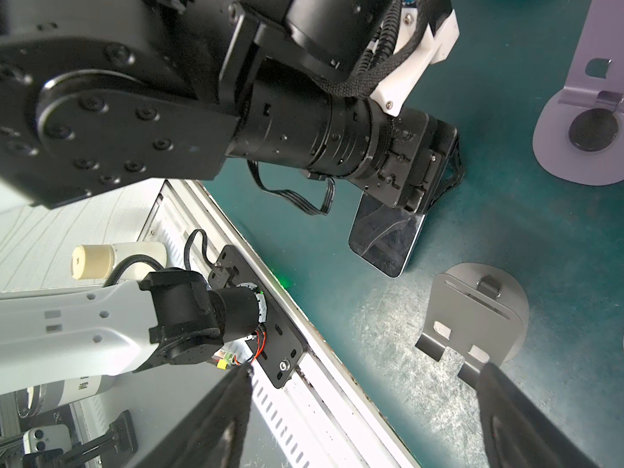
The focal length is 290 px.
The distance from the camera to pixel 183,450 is 2.7 inches.
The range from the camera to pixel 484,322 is 6.8 inches.
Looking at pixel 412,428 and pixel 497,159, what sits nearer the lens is pixel 497,159.
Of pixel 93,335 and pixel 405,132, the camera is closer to pixel 405,132.
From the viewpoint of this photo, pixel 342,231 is 13.9 inches away.
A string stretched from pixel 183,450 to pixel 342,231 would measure 11.6 inches.
